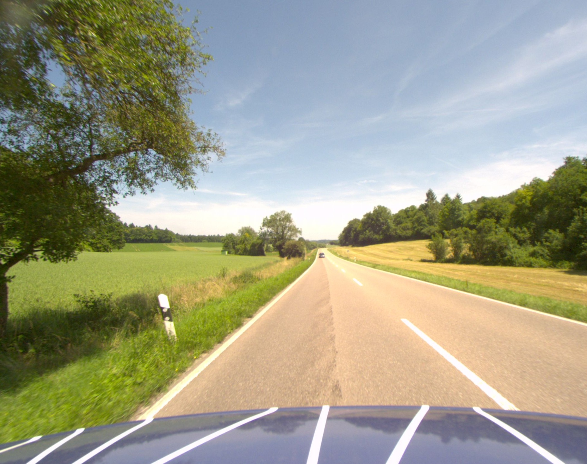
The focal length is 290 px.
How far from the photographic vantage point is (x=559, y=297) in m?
15.0

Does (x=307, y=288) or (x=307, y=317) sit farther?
(x=307, y=288)

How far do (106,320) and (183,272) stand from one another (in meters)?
20.4

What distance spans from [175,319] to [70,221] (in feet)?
14.4

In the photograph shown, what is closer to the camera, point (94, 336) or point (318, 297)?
point (94, 336)

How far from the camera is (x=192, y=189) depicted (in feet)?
32.5

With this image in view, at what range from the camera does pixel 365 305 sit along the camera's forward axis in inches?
357

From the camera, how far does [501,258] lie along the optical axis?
153 ft

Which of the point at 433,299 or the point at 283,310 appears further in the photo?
the point at 433,299

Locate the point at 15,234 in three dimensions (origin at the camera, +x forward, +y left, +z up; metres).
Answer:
(6.09, 5.05, -0.10)

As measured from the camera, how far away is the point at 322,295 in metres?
11.6

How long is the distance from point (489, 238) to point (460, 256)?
291 inches

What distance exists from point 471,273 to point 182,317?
32.2m

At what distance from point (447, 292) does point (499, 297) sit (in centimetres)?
250

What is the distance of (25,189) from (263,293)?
295 inches

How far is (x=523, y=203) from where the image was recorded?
50261 millimetres

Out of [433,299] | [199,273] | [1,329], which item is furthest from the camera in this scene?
[199,273]

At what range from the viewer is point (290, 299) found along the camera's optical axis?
1102 centimetres

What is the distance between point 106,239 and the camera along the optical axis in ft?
24.5

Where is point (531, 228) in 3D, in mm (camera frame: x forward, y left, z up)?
(48763, -43247, 731)

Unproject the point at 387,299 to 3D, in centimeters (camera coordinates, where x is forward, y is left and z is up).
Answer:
(1018, -347, -246)

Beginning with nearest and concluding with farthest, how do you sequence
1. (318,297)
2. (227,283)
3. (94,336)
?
1. (94,336)
2. (318,297)
3. (227,283)

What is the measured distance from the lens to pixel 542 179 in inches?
1992
